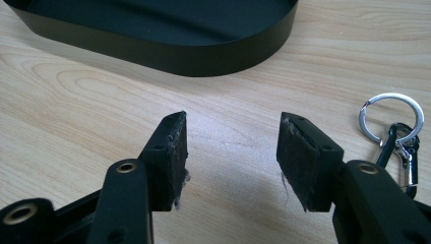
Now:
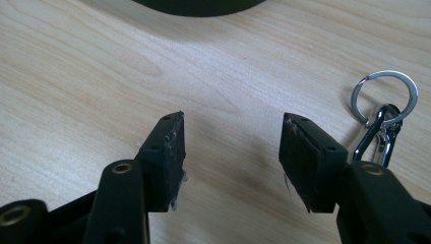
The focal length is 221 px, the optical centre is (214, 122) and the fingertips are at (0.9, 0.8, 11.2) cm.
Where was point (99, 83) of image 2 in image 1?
[135, 132]
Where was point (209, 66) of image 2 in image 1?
[226, 111]
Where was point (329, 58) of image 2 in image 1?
[331, 93]
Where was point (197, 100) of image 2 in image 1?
[217, 137]
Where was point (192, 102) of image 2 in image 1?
[212, 139]
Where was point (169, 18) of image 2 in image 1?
[191, 80]
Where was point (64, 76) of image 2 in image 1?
[109, 129]
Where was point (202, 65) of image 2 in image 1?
[220, 110]
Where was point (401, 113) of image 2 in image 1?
[412, 129]
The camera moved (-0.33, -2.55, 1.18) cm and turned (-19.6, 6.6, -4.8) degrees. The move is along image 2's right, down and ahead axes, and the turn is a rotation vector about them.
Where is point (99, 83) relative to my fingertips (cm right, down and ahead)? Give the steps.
In image 1: (135, 132)
Lens distortion: small
With the camera's turn undone = (135, 132) rotated by (19.6, -6.6, 4.8) degrees = (102, 44)
Disparity in y = 44 - 83 = -39 px
Pixels from centre = 44 - 122 = -78 px
Depth = (focal length * move down - pixels from centre * move ahead) / disparity = (221 * (-2.55) - (-78) * 1.18) / (-39) = (-563.55 - (-92.04)) / (-39) = -471.51 / (-39) = 12.1 cm
Right of the camera = (x - centre x) * depth / focal length = (99 - 214) * 12.1 / 221 = -6.3 cm
Down from the camera = (y - centre y) * depth / focal length = (83 - 122) * 12.1 / 221 = -2.1 cm
Offset = (right, down, depth) - fingertips = (-6.3, -2.1, 12.1) - (0.9, 0.8, 11.2) = (-7.2, -2.9, 0.9) cm
Between the fingers? no
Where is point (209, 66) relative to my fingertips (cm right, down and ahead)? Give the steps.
In image 1: (226, 111)
Lens distortion: small
With the camera's turn undone = (226, 111) rotated by (19.6, -6.6, 4.8) degrees = (205, 31)
Disparity in y = 31 - 66 = -35 px
Pixels from centre = 31 - 122 = -91 px
Depth = (focal length * move down - pixels from centre * move ahead) / disparity = (221 * (-2.55) - (-91) * 1.18) / (-35) = (-563.55 - (-107.38)) / (-35) = -456.17 / (-35) = 13.0 cm
Right of the camera = (x - centre x) * depth / focal length = (209 - 214) * 13.0 / 221 = -0.3 cm
Down from the camera = (y - centre y) * depth / focal length = (66 - 122) * 13.0 / 221 = -3.3 cm
Offset = (right, down, depth) - fingertips = (-0.3, -3.3, 13.0) - (0.9, 0.8, 11.2) = (-1.2, -4.1, 1.8) cm
Between the fingers? no
